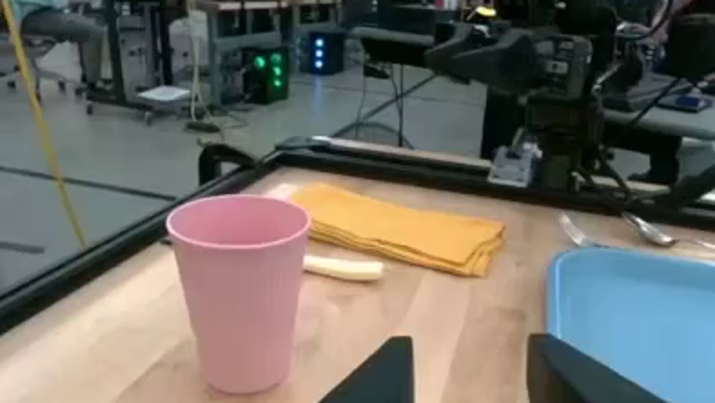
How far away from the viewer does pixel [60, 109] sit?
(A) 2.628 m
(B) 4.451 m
(B)
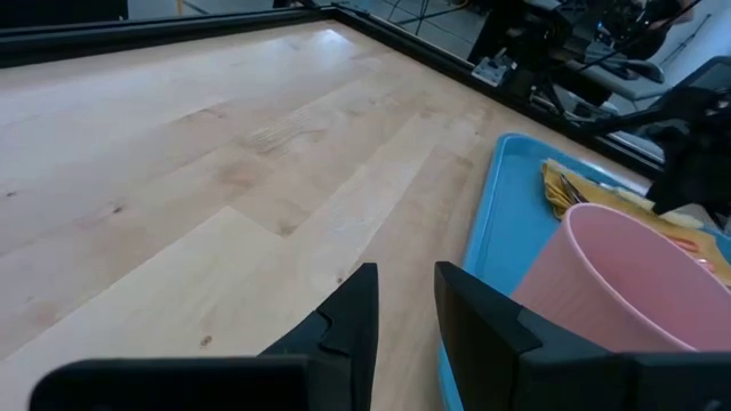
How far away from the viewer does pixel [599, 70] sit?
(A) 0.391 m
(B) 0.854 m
(B)
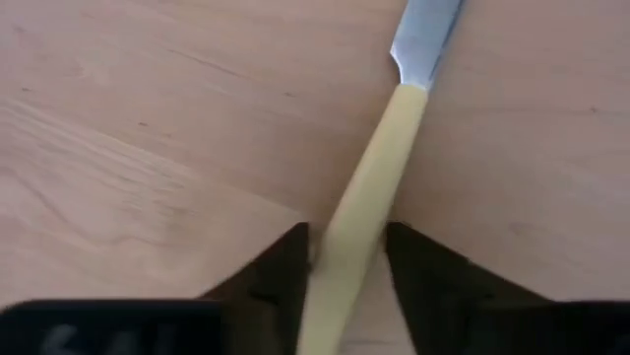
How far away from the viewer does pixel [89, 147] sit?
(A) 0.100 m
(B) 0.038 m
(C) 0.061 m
(A)
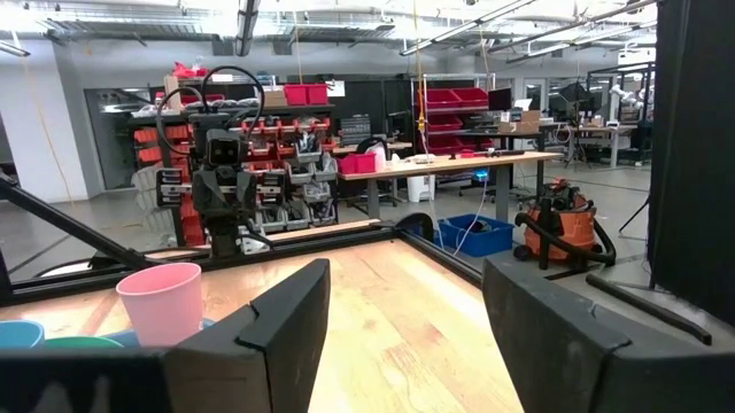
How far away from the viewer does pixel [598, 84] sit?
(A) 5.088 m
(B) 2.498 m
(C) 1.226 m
(A)
